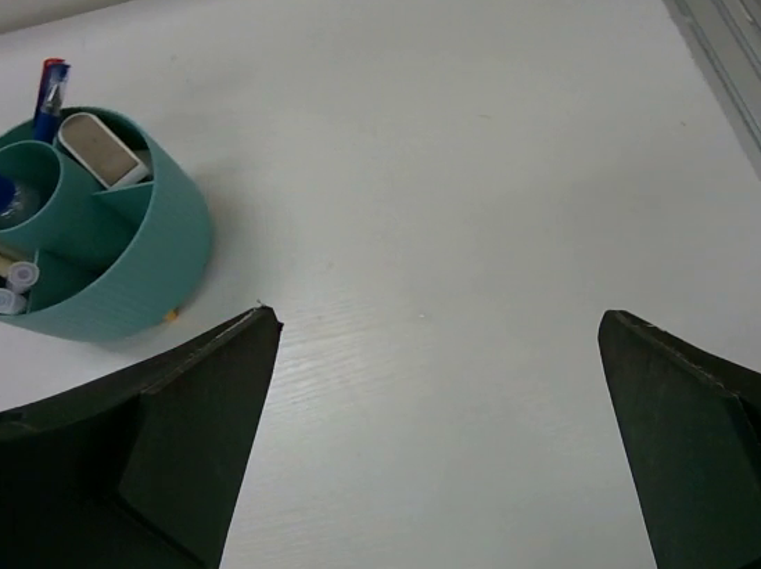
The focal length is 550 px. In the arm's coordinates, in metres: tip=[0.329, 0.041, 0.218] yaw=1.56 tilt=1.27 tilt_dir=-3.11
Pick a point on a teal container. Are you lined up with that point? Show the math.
Teal container: pixel (86, 302)
Where the gripper would land if lowered vertically: (478, 415)
Offset right in the picture ≈ -0.220 m
Offset up in the picture ≈ 0.054 m
Picture right, in the arm's axes = (cos(yaw), sin(yaw)) = (cos(1.56), sin(1.56)) = (0.011, 1.000)
Picture up, in the arm's axes = (-sin(yaw), cos(yaw)) = (-1.000, 0.011)
Move = offset right · picture right + offset up · picture up = -0.220 · (0.011, 1.000) + 0.054 · (-1.000, 0.011) = (-0.056, -0.219) m
Target = tip + move = (0.329, 0.041) + (-0.056, -0.219) = (0.273, -0.178) m
Distance to move = √((-0.056)² + (-0.219)²) = 0.226 m
Lined up (within 0.02 m)? 0.226 ≥ 0.02, so no
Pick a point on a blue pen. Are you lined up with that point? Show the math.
Blue pen: pixel (46, 122)
Where the gripper would land if lowered vertically: (478, 415)
Offset right in the picture ≈ -0.263 m
Offset up in the picture ≈ 0.167 m
Picture right, in the arm's axes = (cos(yaw), sin(yaw)) = (cos(1.56), sin(1.56)) = (0.011, 1.000)
Picture up, in the arm's axes = (-sin(yaw), cos(yaw)) = (-1.000, 0.011)
Move = offset right · picture right + offset up · picture up = -0.263 · (0.011, 1.000) + 0.167 · (-1.000, 0.011) = (-0.170, -0.261) m
Target = tip + move = (0.329, 0.041) + (-0.170, -0.261) = (0.159, -0.220) m
Distance to move = √((-0.170)² + (-0.261)²) = 0.311 m
Lined up (within 0.02 m)? 0.311 ≥ 0.02, so no
